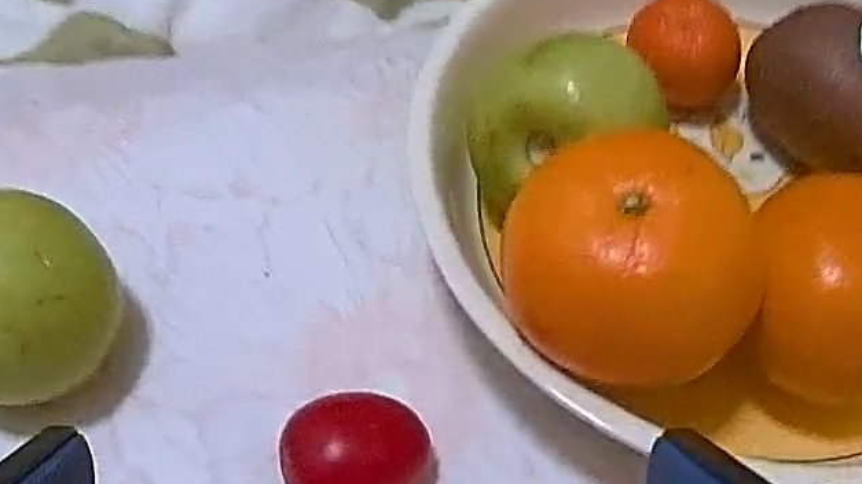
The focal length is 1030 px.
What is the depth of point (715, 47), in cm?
29.2
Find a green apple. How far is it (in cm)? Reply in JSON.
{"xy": [8, 288], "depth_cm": 23.2}
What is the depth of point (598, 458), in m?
0.244
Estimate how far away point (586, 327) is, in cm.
20.9
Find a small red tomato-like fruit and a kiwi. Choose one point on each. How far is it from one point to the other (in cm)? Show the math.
Small red tomato-like fruit: pixel (352, 448), depth: about 22.6 cm
Kiwi: pixel (833, 83), depth: about 26.8 cm
Difference in the image plane: about 16.1 cm
Depth difference = 26.8 - 22.6 = 4.2 cm
Straight-line distance = sqrt(difference in the image plane^2 + depth difference^2) = sqrt(16.1^2 + 4.2^2) = 16.6 cm
